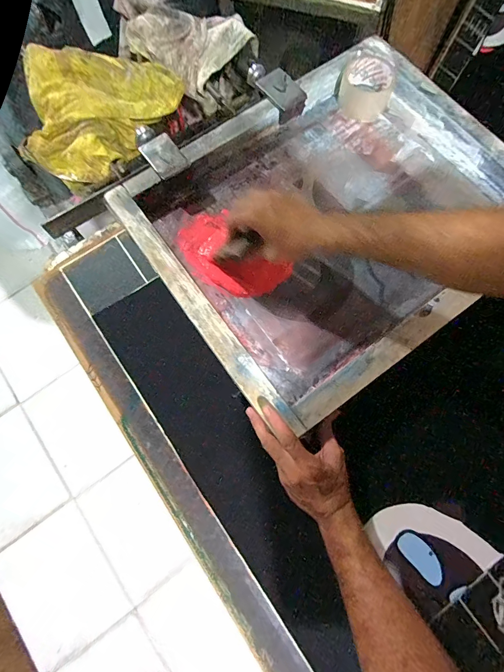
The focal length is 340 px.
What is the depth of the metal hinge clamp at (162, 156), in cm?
55.9
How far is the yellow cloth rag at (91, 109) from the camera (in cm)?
58.0
